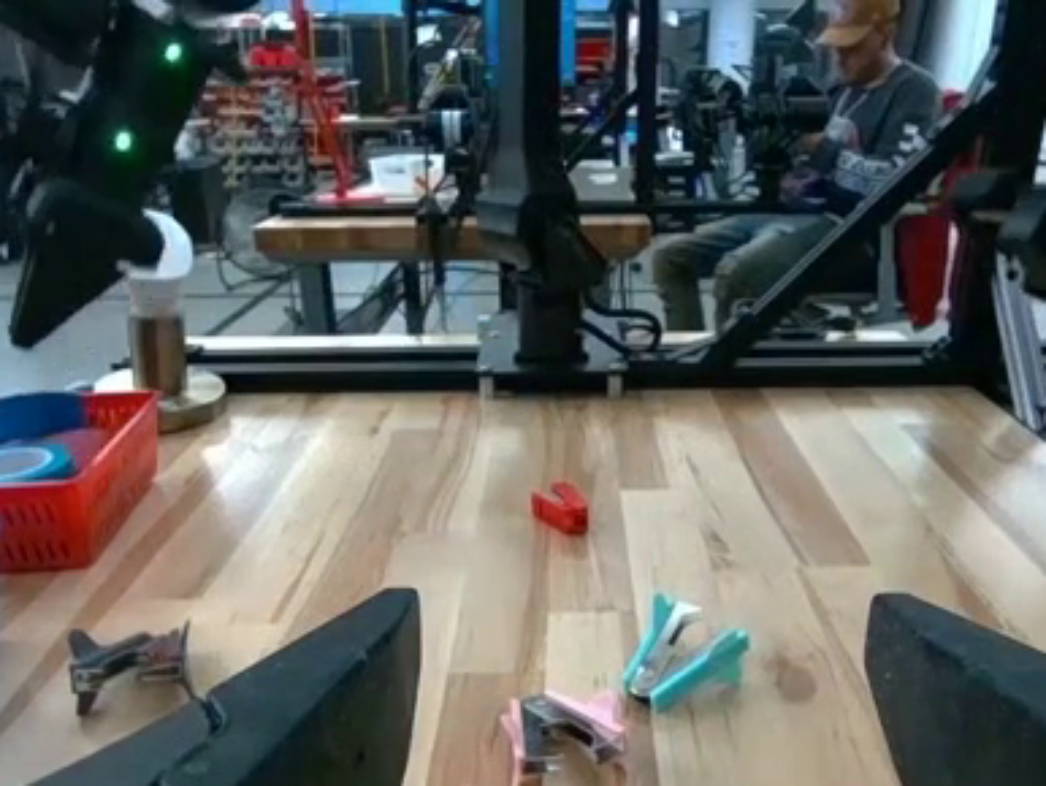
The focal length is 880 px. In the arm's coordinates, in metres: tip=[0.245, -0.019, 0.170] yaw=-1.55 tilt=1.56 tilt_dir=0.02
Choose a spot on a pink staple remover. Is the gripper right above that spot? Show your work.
Pink staple remover: pixel (543, 719)
Going straight down, the gripper lands: below the image
Offset right in the image ≈ -0.022 m
Offset up in the image ≈ 0.198 m
Image right, in the arm's axes = (cos(yaw), sin(yaw)) = (cos(-1.55), sin(-1.55)) = (0.021, -1.000)
Image up, in the arm's axes = (-sin(yaw), cos(yaw)) = (1.000, 0.021)
Move = offset right × image right + offset up × image up = -0.022 × (0.021, -1.000) + 0.198 × (1.000, 0.021) = (0.198, 0.026) m
Goal = tip + move = (0.245, -0.019) + (0.198, 0.026) = (0.443, 0.007) m
Distance to move = √(0.198² + 0.026²) = 0.200 m
Lined up (within 0.02 m)? 0.200 ≥ 0.02, so no
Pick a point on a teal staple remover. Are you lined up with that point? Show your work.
Teal staple remover: pixel (662, 676)
Going straight down, the gripper lands: below the image
Offset right in the image ≈ 0.029 m
Offset up in the image ≈ 0.235 m
Image right, in the arm's axes = (cos(yaw), sin(yaw)) = (cos(-1.55), sin(-1.55)) = (0.021, -1.000)
Image up, in the arm's axes = (-sin(yaw), cos(yaw)) = (1.000, 0.021)
Move = offset right × image right + offset up × image up = 0.029 × (0.021, -1.000) + 0.235 × (1.000, 0.021) = (0.236, -0.024) m
Goal = tip + move = (0.245, -0.019) + (0.236, -0.024) = (0.481, -0.043) m
Distance to move = √(0.236² + (-0.024)²) = 0.237 m
Lined up (within 0.02 m)? 0.237 ≥ 0.02, so no
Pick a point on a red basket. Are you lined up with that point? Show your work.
Red basket: pixel (60, 516)
Going straight down, the gripper lands: below the image
Offset right in the image ≈ -0.282 m
Offset up in the image ≈ 0.332 m
Image right, in the arm's axes = (cos(yaw), sin(yaw)) = (cos(-1.55), sin(-1.55)) = (0.021, -1.000)
Image up, in the arm's axes = (-sin(yaw), cos(yaw)) = (1.000, 0.021)
Move = offset right × image right + offset up × image up = -0.282 × (0.021, -1.000) + 0.332 × (1.000, 0.021) = (0.326, 0.289) m
Goal = tip + move = (0.245, -0.019) + (0.326, 0.289) = (0.571, 0.270) m
Distance to move = √(0.326² + 0.289²) = 0.436 m
Lined up (within 0.02 m)? 0.436 ≥ 0.02, so no
